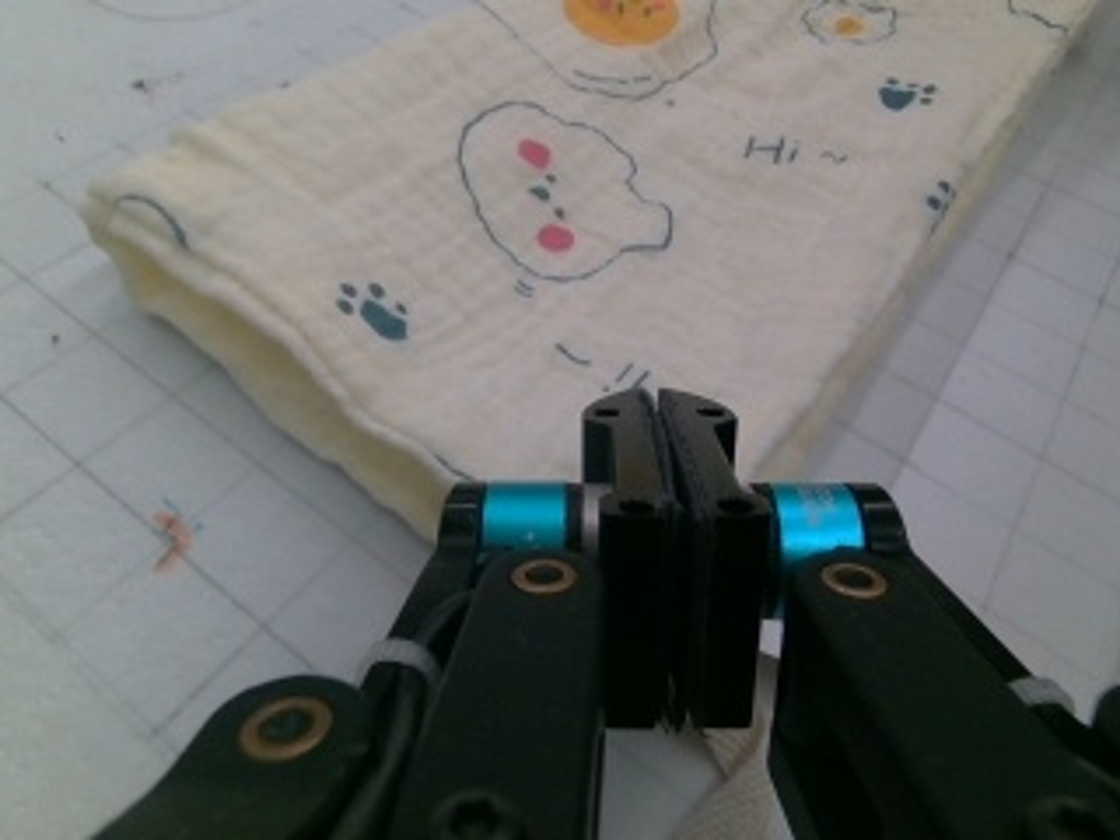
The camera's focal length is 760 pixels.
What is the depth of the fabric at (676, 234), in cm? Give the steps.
Actual size ≈ 19.5 cm
Edge pixels: (160, 313), (973, 189)
Size in pixels = √((973 - 160)² + (313 - 189)²) = 822 px
Depth = focal length · actual size / size in pixels = 760 · 19.5 / 822 = 18.0 cm
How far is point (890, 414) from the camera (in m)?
0.16
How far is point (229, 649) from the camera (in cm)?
11.8
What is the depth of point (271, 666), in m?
0.12
